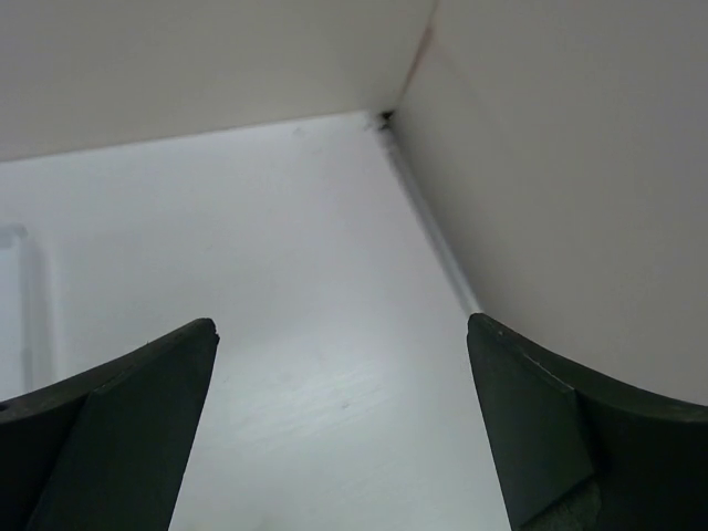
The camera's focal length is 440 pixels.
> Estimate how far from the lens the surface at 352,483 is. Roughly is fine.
42 centimeters
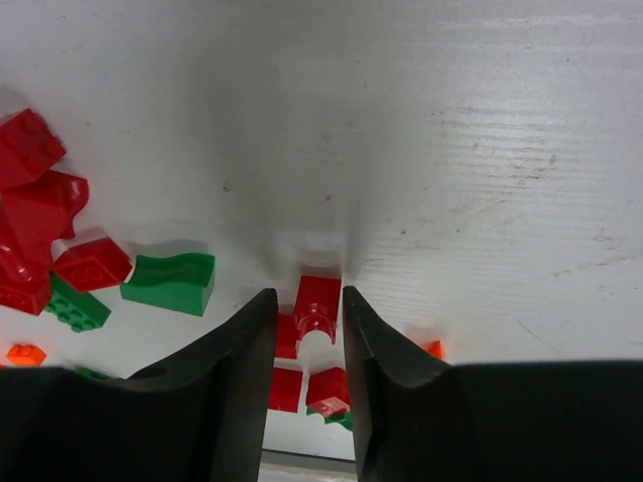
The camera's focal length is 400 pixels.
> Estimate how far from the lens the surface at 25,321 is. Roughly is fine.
20 centimeters
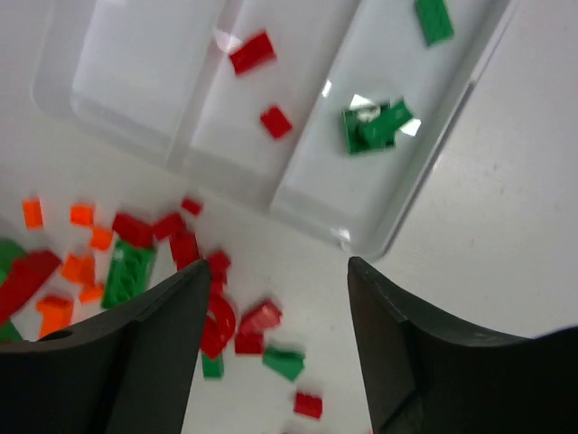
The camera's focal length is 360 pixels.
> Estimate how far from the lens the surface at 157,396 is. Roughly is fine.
9 centimeters
